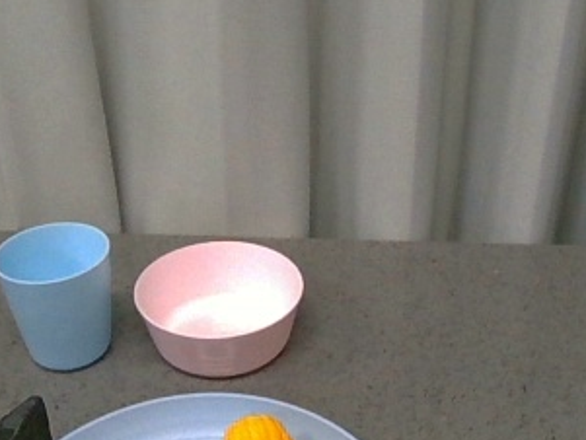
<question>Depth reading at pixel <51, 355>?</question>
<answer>20.8 inches</answer>
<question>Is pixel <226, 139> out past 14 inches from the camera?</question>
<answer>yes</answer>
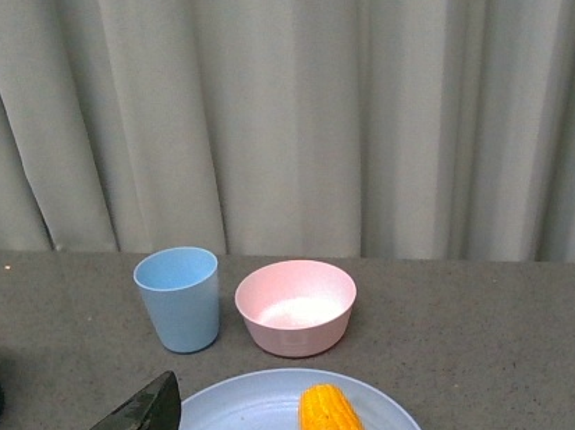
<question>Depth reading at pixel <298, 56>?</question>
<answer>23.0 inches</answer>
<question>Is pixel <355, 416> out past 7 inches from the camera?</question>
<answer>yes</answer>
